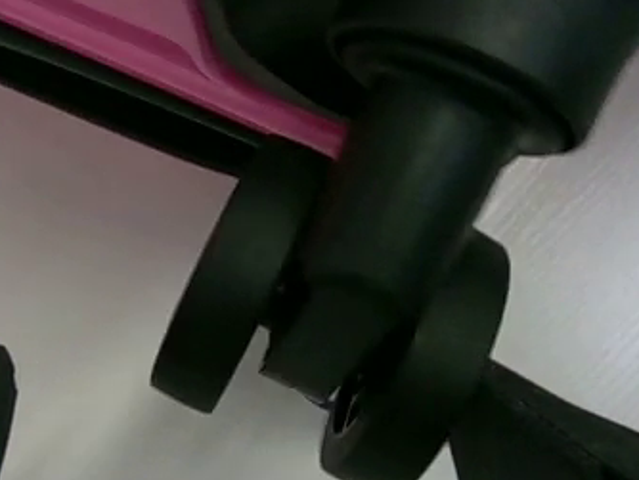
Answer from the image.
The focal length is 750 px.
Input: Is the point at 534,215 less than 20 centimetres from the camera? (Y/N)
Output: N.
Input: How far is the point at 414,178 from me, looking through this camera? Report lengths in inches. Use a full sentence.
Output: The point at 414,178 lies at roughly 4.3 inches from the camera.
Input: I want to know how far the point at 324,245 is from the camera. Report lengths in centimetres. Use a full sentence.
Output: The point at 324,245 lies at roughly 11.3 centimetres from the camera.
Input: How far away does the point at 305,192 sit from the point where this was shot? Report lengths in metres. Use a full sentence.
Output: The range from the camera to the point at 305,192 is 0.126 metres.
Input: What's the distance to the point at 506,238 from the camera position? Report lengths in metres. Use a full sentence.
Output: The range from the camera to the point at 506,238 is 0.321 metres.
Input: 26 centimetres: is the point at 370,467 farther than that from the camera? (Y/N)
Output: N.
